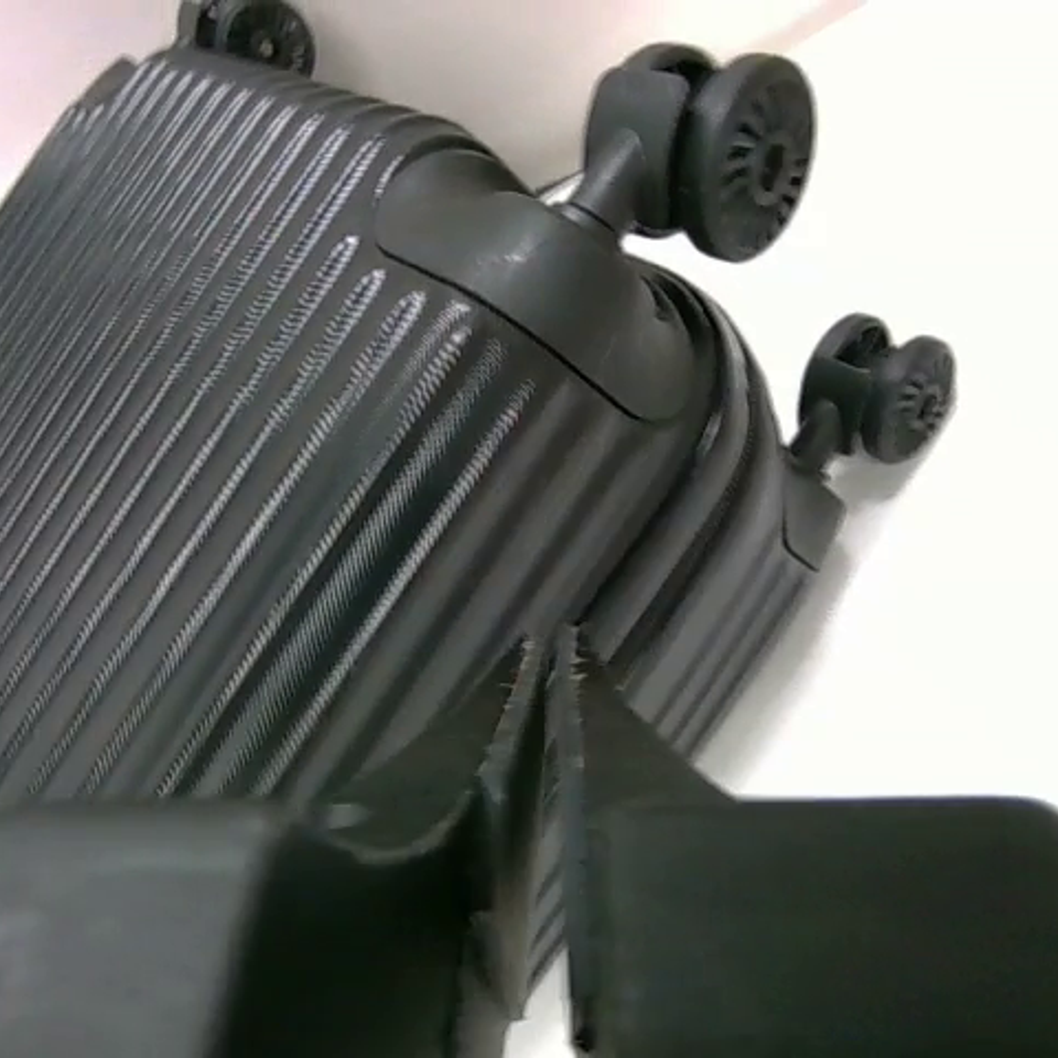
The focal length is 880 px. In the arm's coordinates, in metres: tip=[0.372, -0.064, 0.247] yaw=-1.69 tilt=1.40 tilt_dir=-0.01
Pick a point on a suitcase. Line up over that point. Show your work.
Suitcase: at (322, 538)
Spot straight below the gripper: (893, 831)
Offset right in the picture ~ -0.072 m
Offset up in the picture ~ 0.046 m
Picture right, in the arm's axes = (cos(yaw), sin(yaw)) = (cos(-1.69), sin(-1.69)) = (-0.119, -0.993)
Picture up, in the arm's axes = (-sin(yaw), cos(yaw)) = (0.993, -0.119)
Move = offset right * picture right + offset up * picture up = -0.072 * (-0.119, -0.993) + 0.046 * (0.993, -0.119) = (0.054, 0.066) m
New position = tip + move = (0.372, -0.064) + (0.054, 0.066) = (0.426, 0.002) m
Distance to move = sqrt(0.054**2 + 0.066**2) = 0.085 m
Lined up before moving (within 0.02 m)? 0.085 >= 0.02, so no
